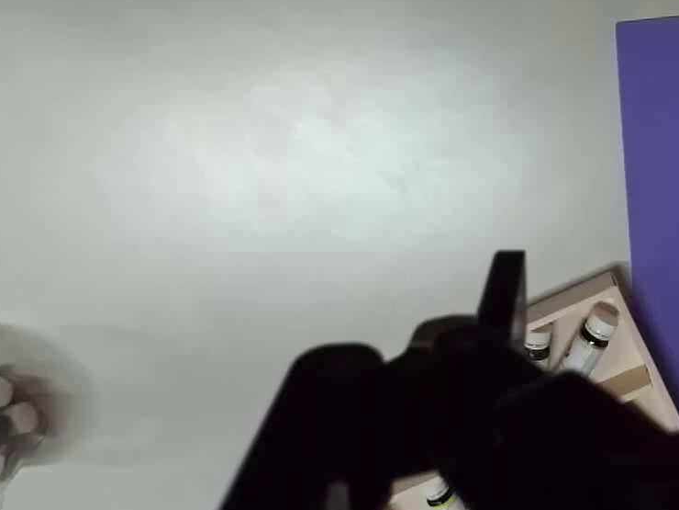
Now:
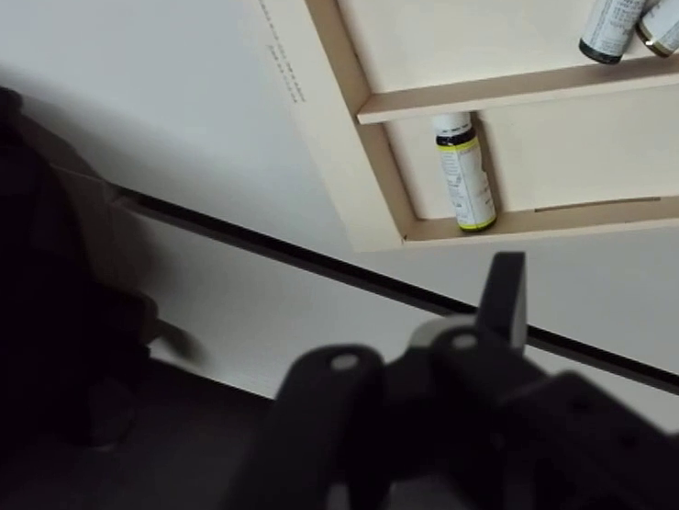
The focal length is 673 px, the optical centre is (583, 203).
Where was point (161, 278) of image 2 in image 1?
out of view
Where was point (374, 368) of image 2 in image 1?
on the gripper
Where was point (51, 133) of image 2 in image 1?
out of view
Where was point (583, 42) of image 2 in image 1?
hidden
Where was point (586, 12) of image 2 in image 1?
hidden
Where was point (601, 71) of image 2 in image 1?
hidden
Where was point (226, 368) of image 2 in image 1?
out of view
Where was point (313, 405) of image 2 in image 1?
on the gripper
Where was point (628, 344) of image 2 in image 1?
out of view
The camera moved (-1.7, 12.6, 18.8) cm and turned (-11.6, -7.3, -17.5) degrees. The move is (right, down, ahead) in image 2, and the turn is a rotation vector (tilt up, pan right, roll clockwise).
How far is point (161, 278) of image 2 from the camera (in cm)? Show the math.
Same point in image 1: out of view, so can't triangulate
Estimated depth: about 50.8 cm
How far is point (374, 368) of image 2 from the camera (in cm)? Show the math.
Same point in image 1: it moves with the camera, so can't triangulate
Estimated depth: about 10.6 cm
